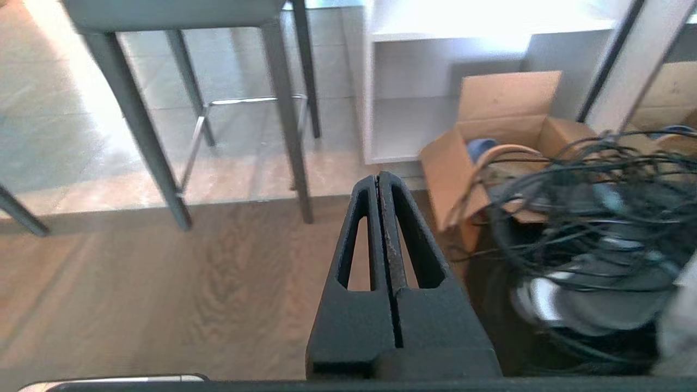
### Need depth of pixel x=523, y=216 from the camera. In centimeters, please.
60.9 cm

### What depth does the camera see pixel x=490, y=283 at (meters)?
0.587 m

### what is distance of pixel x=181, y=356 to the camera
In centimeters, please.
74.5 cm

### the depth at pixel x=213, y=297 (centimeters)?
84.6 cm

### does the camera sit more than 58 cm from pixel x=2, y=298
Yes

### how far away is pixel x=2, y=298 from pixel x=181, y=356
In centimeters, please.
51.8 cm

